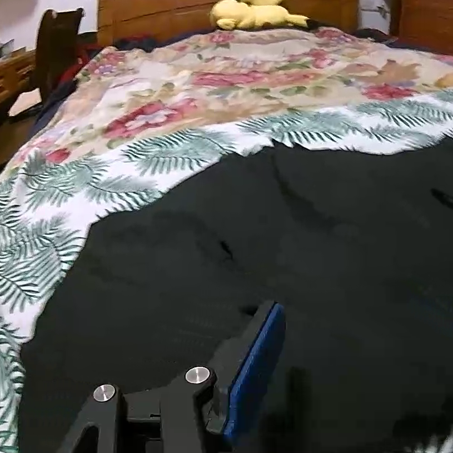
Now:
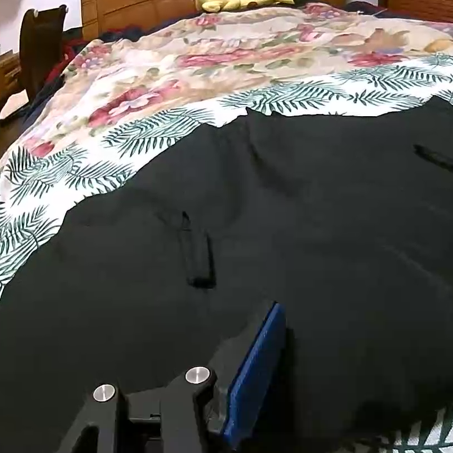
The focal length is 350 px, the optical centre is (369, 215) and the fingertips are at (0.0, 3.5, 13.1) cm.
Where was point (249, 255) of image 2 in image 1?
[279, 283]
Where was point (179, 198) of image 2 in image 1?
[215, 227]
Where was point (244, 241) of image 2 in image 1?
[274, 269]
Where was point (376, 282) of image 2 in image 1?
[390, 306]
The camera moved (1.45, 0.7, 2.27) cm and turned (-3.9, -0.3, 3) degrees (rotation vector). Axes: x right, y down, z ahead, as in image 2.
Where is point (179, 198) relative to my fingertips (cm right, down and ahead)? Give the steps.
In image 1: (215, 227)
Lens distortion: too large to triangulate
Estimated depth ≈ 18.9 cm
Right of the camera ≈ -11.5 cm
Down from the camera ≈ -1.0 cm
From the fingertips = (right, down, depth) - fingertips = (-11.5, -1.0, 18.9) - (0.0, 3.5, 13.1) = (-11.5, -4.5, 5.8) cm
Between the fingers? no
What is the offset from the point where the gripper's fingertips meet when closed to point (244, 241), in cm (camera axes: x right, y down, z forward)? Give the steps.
In image 1: (274, 269)
Lens distortion: too large to triangulate
Estimated depth ≈ 16.2 cm
Right of the camera ≈ -6.1 cm
Down from the camera ≈ 1.3 cm
From the fingertips = (right, down, depth) - fingertips = (-6.1, 1.3, 16.2) - (0.0, 3.5, 13.1) = (-6.1, -2.2, 3.1) cm
Between the fingers? no
